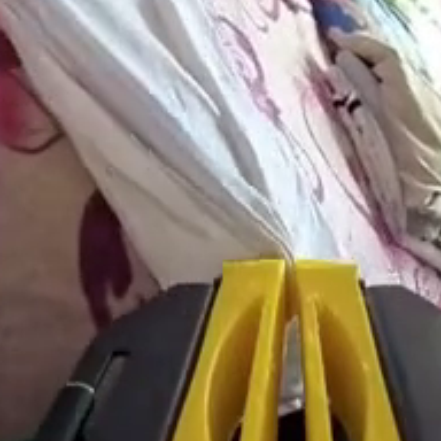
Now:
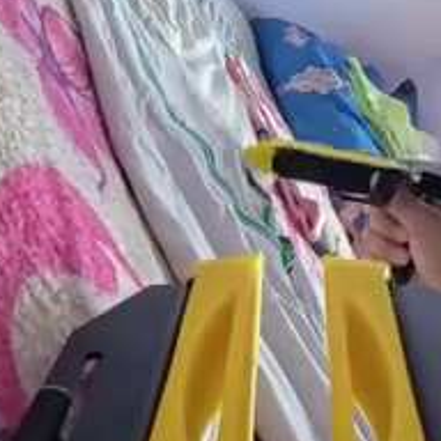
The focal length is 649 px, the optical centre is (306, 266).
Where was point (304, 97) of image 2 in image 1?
out of view
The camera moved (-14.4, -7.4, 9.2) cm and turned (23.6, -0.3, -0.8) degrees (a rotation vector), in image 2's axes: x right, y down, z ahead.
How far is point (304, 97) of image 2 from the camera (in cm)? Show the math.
Same point in image 1: out of view, so can't triangulate
Depth by eye ≈ 199.5 cm
